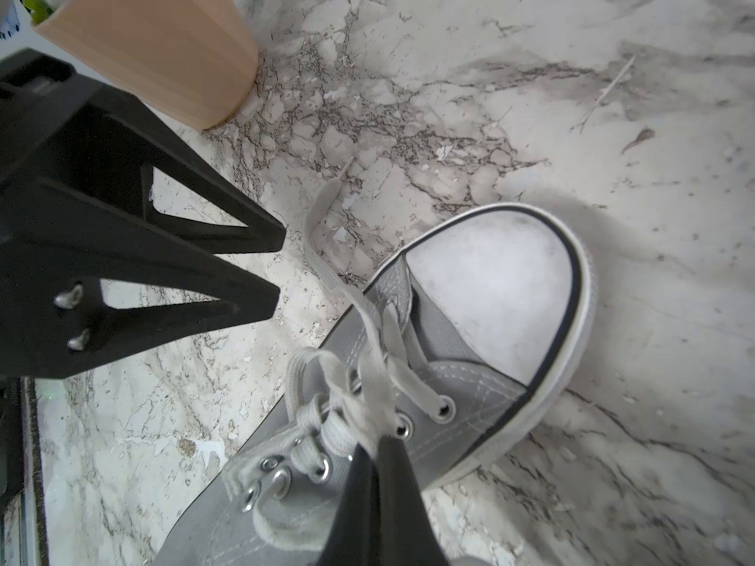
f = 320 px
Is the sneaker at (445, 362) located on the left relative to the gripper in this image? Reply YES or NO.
NO.
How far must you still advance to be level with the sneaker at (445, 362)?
Around 1.0 inches to go.
